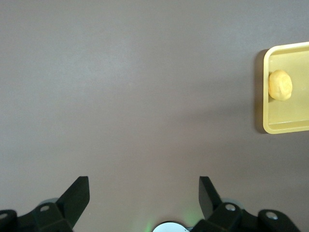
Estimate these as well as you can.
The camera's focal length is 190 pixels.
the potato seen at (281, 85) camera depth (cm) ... 52.9
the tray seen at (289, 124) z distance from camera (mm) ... 584
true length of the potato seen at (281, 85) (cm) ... 8.9
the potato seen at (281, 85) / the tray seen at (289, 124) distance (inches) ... 5.6
